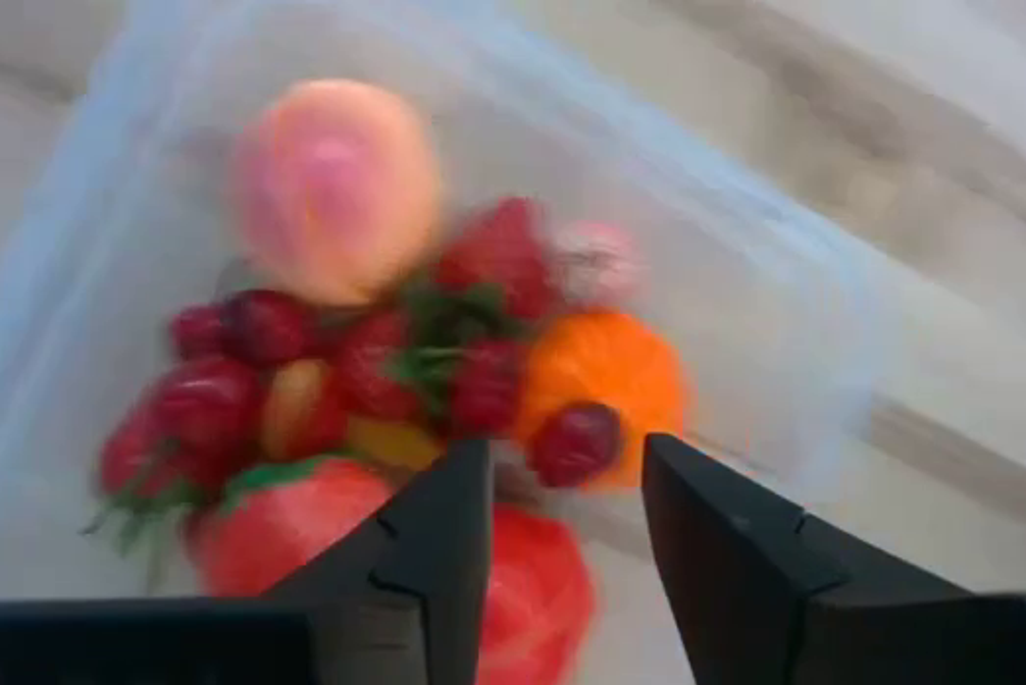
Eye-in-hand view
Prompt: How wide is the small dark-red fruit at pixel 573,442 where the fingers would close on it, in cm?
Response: Something like 2.8 cm.

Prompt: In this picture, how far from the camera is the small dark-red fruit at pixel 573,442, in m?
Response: Roughly 0.169 m from the viewpoint.

